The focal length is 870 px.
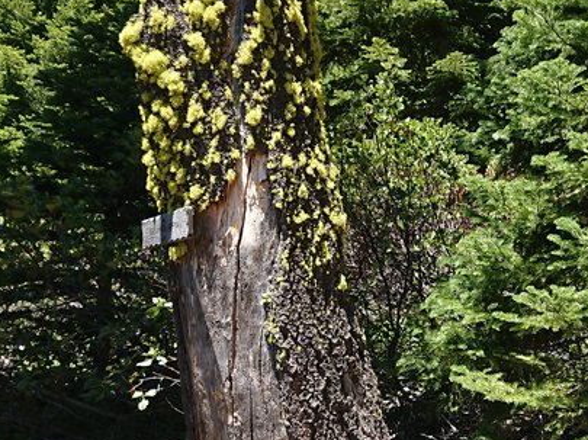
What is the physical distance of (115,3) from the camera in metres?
11.6

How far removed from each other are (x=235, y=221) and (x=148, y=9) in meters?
1.31

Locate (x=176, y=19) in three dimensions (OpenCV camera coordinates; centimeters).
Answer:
(-64, -111, 509)

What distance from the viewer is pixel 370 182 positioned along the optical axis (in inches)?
268

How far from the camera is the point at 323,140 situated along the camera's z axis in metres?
5.27

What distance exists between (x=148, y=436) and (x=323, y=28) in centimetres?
620

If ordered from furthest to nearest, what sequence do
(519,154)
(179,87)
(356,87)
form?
(356,87), (519,154), (179,87)

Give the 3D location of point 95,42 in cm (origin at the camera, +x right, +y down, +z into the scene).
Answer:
(-160, -144, 755)

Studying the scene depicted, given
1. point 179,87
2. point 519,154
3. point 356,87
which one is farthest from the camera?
point 356,87

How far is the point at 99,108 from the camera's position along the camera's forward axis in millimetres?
7488

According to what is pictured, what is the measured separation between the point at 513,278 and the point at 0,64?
531 inches

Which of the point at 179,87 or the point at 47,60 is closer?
the point at 179,87

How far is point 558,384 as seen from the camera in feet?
17.0

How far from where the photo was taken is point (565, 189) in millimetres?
5361

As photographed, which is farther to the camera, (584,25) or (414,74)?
(414,74)

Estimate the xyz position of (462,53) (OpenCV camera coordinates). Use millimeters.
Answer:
(2214, -2177, 11282)

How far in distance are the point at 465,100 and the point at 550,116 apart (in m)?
4.22

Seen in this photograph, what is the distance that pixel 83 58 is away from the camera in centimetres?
754

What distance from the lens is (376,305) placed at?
6.97 meters

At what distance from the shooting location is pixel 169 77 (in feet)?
16.5

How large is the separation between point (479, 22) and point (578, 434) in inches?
287

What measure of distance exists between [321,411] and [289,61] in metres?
2.05
